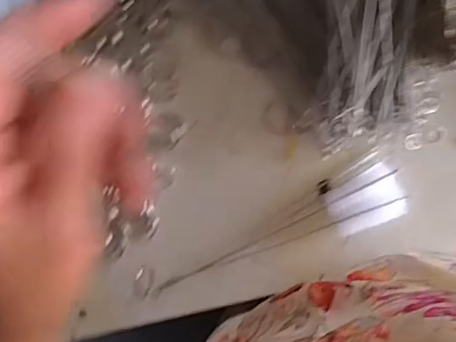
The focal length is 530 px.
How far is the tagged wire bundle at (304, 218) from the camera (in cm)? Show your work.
Opposite edges: (150, 283), (407, 197)
Physical span: about 19.7 cm
Apparent span = sqrt((407 - 150)^2 + (283 - 197)^2) = 271 px
Distance = focal length * physical span / apparent span = 530 * 19.7 / 271 = 38.5 cm
